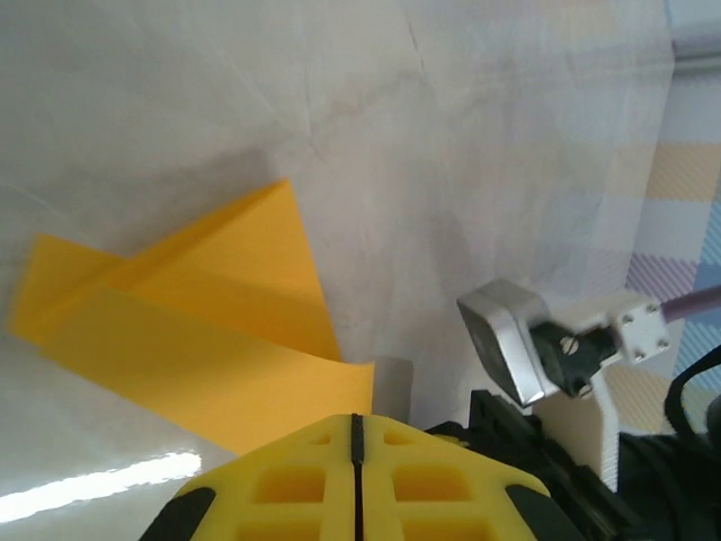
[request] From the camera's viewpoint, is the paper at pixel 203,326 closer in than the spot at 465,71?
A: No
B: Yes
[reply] B
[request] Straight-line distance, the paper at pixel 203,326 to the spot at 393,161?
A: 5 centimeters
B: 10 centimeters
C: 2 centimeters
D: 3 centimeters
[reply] B
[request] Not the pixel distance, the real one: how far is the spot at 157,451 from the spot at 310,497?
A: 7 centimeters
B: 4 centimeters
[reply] A
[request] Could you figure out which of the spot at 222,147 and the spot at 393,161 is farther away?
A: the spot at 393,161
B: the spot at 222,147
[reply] A
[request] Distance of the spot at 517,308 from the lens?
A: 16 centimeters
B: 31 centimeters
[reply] A
